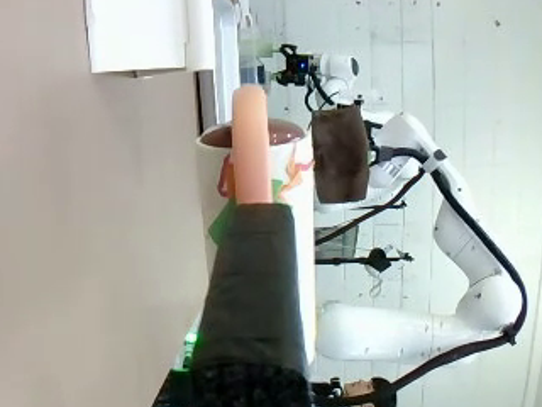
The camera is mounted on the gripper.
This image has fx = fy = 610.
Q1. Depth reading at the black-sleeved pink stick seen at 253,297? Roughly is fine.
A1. About 106 mm

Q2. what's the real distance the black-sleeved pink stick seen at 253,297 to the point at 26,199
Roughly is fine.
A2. About 289 mm

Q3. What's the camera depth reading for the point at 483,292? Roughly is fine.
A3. About 1156 mm

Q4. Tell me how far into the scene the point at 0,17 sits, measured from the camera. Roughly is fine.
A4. About 324 mm

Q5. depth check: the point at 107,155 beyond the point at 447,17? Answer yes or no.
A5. No

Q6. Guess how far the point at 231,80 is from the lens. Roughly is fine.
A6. About 1183 mm

